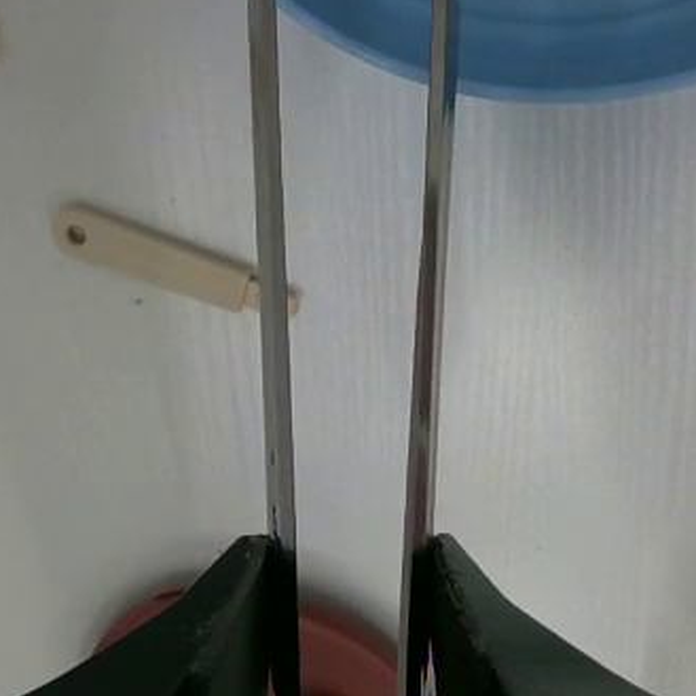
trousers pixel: Trousers not visible
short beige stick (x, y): (161,259)
